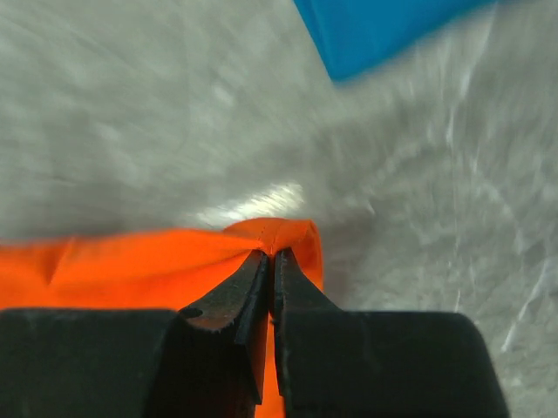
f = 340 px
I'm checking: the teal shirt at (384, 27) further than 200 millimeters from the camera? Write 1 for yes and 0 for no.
1
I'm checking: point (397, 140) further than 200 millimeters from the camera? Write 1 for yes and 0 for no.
1
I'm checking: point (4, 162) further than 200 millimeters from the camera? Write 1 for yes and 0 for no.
1
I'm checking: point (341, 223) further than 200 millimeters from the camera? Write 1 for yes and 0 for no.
1
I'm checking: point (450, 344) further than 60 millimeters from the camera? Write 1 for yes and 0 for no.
0
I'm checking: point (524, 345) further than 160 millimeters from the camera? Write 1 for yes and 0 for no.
1
